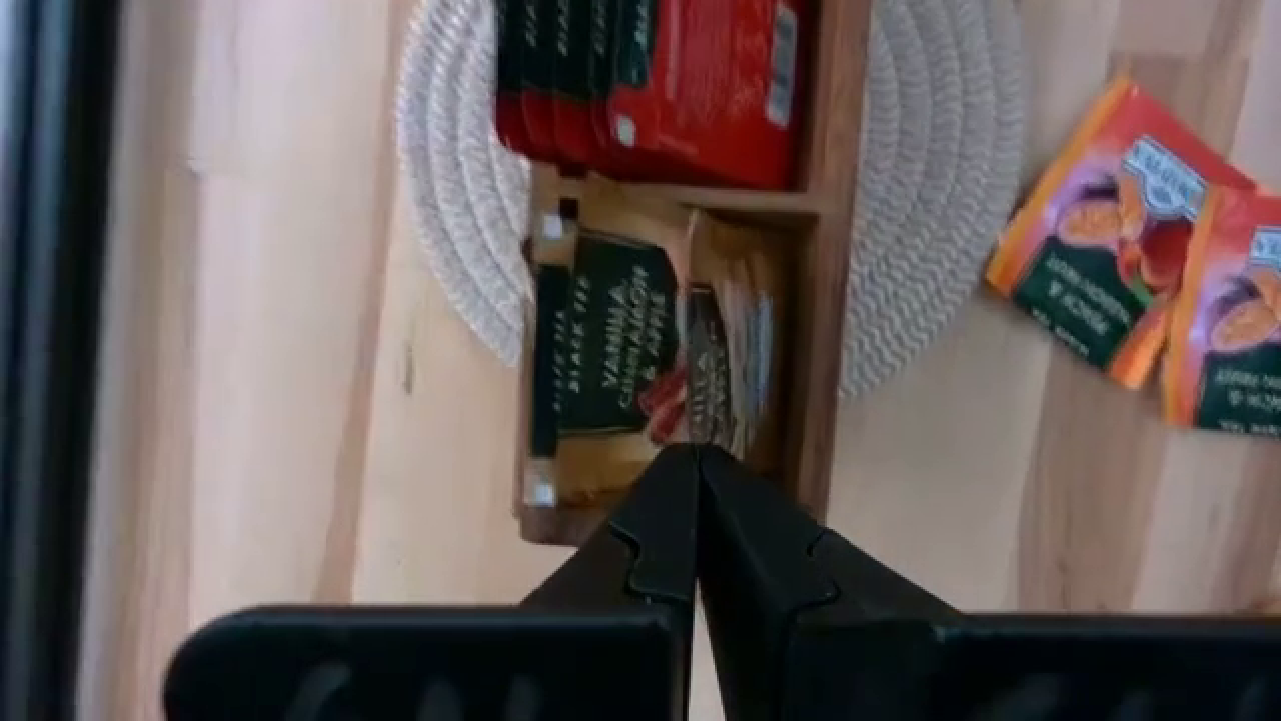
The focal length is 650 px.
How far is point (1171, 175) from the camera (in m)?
0.202
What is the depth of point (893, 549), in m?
0.219
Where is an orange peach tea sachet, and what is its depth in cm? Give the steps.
Pixel: (1091, 253)
Edges: (1056, 334), (1190, 133)
Size in pixels = sqrt((1190 - 1056)^2 + (334 - 133)^2) = 242 px
Real size: about 7.5 cm
Distance from the camera = focal length * real size / size in pixels = 650 * 7.5 / 242 = 20.1 cm
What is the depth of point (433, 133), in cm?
20.5
